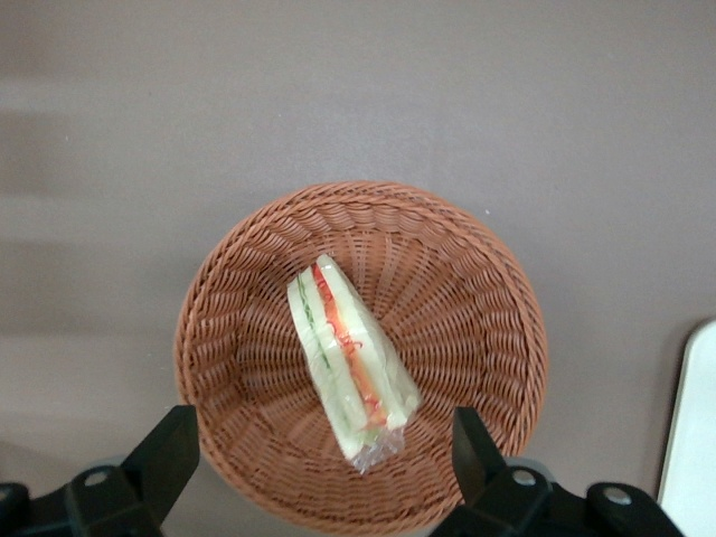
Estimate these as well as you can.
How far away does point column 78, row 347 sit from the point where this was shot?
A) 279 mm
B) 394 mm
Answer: B) 394 mm
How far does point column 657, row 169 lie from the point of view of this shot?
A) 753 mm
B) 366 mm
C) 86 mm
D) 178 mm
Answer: B) 366 mm
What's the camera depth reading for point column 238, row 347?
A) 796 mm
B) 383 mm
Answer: B) 383 mm
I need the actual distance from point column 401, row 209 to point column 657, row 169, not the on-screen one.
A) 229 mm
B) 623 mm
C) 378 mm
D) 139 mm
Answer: A) 229 mm
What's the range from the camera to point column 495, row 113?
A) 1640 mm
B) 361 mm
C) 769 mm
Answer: B) 361 mm
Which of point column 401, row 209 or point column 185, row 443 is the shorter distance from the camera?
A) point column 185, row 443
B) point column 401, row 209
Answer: A) point column 185, row 443
